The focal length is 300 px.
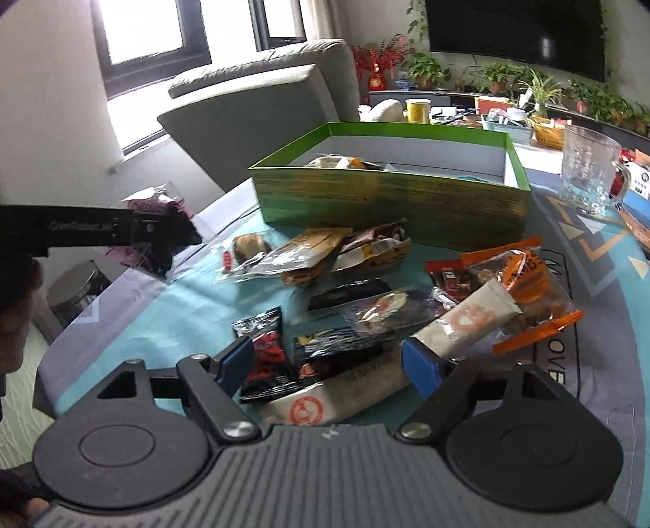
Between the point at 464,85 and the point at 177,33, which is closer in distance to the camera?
the point at 177,33

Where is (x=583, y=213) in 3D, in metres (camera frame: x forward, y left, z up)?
(0.281, -0.332, 0.073)

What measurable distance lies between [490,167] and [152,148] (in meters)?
1.24

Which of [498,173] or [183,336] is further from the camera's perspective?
[498,173]

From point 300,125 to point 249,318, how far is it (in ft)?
2.01

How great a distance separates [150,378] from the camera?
76 millimetres

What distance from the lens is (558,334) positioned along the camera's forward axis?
16.8 centimetres

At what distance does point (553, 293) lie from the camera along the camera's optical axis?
163 millimetres

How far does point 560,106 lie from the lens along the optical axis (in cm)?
161.0

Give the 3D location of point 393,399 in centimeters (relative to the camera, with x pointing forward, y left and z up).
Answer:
(15.9, -3.8, -7.4)

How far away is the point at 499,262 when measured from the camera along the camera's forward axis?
20.1cm

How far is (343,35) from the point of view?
79.01 inches

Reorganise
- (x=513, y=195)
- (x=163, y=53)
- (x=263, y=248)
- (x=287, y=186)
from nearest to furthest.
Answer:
(x=513, y=195), (x=263, y=248), (x=287, y=186), (x=163, y=53)

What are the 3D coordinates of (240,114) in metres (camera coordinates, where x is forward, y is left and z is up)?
(0.689, 0.227, 0.405)

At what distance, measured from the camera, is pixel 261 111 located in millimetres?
665

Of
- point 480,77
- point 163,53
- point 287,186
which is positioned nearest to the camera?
point 287,186

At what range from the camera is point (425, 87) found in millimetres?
2033

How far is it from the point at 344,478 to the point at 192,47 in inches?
69.30

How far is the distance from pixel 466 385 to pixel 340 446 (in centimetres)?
4.1

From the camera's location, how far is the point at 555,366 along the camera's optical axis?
0.15m

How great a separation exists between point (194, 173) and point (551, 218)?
143.9 cm

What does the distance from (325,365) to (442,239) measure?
159 mm

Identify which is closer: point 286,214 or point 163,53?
point 286,214
